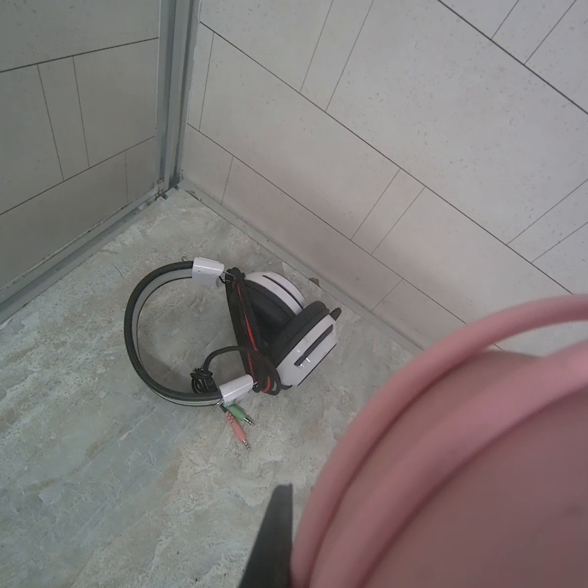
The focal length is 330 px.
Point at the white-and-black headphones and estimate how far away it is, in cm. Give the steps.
Location: (285, 329)
Endpoints: (215, 403), (242, 273)
Size in the image = sqrt((242 - 215)**2 + (403 - 273)**2) = 133 px
Real size ~ 13.5 cm
Depth = focal length * real size / size in the image = 330 * 13.5 / 133 = 33.5 cm
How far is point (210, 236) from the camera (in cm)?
48.9
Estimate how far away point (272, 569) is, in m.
0.068
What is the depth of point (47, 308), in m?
0.355
